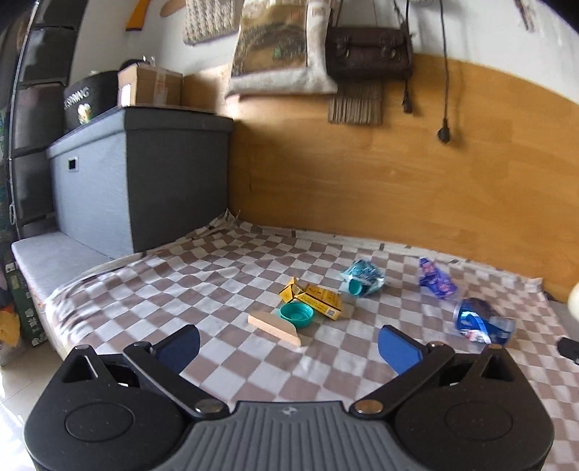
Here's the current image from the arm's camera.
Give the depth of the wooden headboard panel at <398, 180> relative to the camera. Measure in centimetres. 59.4 cm
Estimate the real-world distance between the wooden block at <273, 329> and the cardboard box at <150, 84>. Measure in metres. 0.831 m
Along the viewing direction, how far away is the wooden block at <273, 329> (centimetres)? 36.6 cm
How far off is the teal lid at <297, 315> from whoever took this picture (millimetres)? 406 mm
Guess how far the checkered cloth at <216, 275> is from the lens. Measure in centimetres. 52.7 cm
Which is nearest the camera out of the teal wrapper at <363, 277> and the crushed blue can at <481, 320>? the crushed blue can
